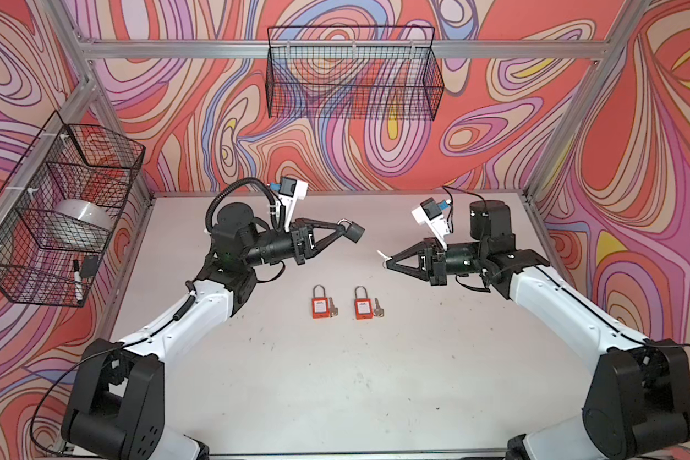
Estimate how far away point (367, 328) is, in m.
0.957
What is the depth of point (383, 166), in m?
1.222
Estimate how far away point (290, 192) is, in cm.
68.7
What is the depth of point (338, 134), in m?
1.135
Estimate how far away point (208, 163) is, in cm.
118.9
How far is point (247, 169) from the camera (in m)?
1.210
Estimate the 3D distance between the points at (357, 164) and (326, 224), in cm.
54.1
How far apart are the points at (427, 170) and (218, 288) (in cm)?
83.4
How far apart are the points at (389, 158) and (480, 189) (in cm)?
32.9
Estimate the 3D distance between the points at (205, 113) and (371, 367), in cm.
76.7
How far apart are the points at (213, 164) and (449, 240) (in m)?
0.716
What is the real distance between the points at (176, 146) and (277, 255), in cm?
62.5
